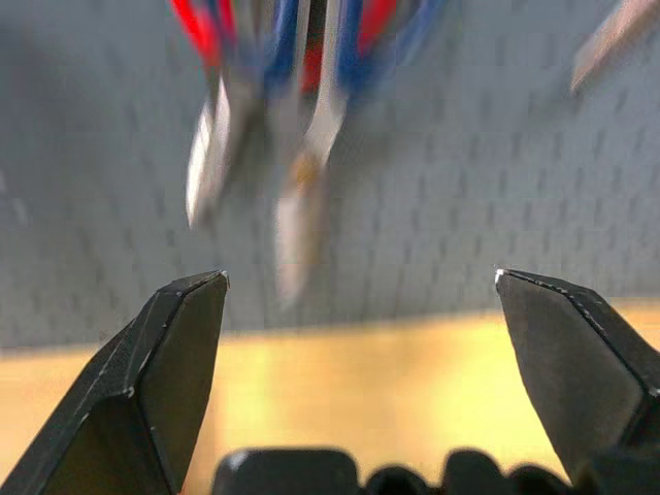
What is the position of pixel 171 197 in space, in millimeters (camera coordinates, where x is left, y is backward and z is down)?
(85, -219, -28)

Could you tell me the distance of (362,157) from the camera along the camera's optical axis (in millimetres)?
214

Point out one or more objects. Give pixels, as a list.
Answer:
- hanging blades (299, 205)

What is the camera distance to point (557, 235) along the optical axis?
0.883 ft

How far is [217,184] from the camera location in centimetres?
21.1

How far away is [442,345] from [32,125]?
284 mm

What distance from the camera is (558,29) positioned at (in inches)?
6.99

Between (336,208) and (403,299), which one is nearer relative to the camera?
(336,208)

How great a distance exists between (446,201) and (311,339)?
14.6 centimetres

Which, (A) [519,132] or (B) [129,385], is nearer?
(B) [129,385]

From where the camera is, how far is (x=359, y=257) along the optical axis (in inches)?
10.54

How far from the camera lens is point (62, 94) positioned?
0.176 meters

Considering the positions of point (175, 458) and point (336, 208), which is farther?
point (336, 208)

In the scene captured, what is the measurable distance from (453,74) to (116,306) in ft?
0.835

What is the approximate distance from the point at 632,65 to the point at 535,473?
0.217 m

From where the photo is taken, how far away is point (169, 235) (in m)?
0.238

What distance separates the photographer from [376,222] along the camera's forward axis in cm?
24.8

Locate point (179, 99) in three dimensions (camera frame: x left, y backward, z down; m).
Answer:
(0.067, -0.182, -0.068)
